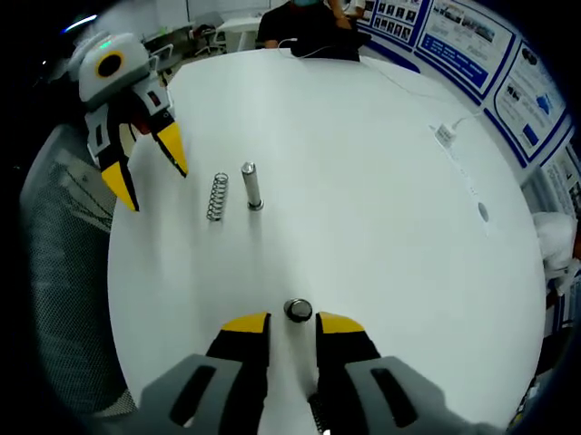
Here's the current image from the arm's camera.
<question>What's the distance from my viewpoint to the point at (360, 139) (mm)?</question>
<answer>246</answer>
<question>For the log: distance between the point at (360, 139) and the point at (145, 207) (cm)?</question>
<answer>30.1</answer>
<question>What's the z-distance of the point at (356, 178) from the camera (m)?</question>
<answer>0.214</answer>
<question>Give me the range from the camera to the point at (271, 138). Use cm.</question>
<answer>23.2</answer>
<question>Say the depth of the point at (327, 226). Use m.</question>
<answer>0.187</answer>
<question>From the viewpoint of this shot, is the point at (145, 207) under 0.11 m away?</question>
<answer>no</answer>
